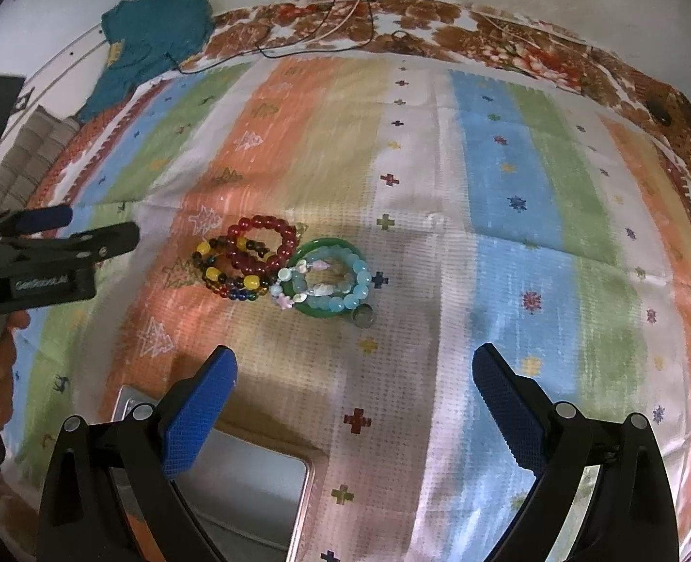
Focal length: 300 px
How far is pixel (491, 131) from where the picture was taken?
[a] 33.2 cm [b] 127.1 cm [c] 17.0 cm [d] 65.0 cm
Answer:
a
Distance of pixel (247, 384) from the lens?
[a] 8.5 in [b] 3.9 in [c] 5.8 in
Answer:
a
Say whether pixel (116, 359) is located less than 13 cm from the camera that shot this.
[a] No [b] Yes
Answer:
a
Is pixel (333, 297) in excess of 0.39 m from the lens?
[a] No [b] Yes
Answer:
a
